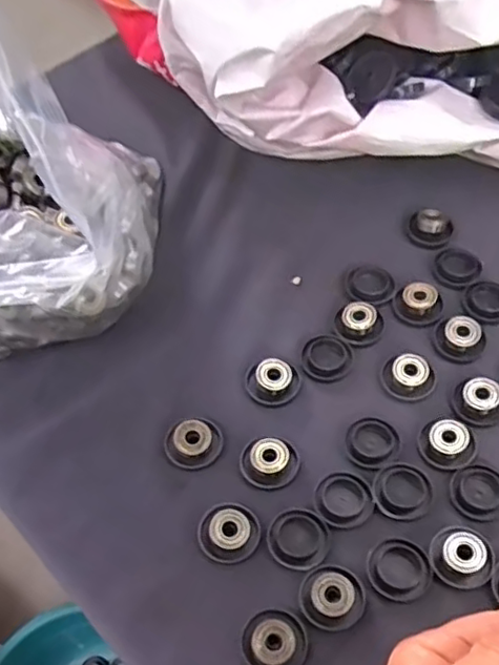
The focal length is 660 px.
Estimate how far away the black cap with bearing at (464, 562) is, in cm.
34.8
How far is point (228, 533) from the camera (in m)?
0.350
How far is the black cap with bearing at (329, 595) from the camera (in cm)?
33.7
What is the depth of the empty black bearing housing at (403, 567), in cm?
34.7
